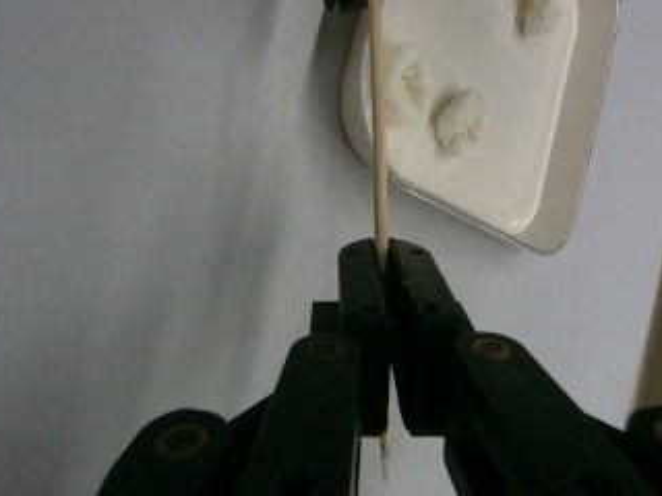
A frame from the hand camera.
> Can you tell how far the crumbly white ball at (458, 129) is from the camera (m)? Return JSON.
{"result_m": 0.163}
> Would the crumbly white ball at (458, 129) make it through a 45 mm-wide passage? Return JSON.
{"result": true}
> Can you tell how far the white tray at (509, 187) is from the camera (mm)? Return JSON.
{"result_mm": 206}
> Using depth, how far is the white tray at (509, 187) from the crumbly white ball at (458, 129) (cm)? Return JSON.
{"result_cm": 5.8}
